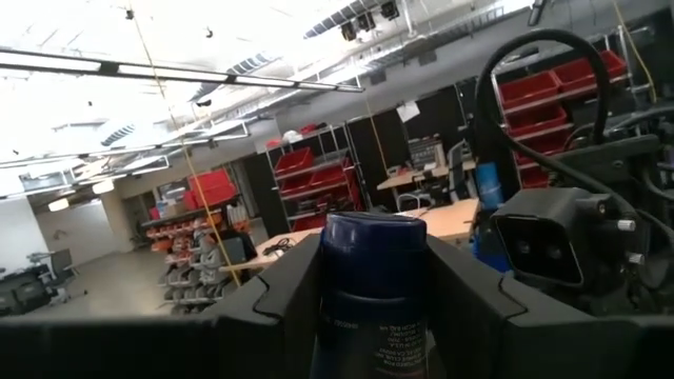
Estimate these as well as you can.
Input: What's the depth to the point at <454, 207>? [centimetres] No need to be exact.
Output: about 226 cm
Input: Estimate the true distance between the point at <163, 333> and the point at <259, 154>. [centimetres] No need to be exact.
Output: about 585 cm
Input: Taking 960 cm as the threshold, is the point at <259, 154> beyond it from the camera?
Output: no
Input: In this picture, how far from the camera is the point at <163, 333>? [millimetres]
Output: about 34 mm
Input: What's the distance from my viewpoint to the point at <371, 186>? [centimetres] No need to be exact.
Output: about 496 cm
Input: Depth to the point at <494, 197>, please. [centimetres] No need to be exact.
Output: about 355 cm
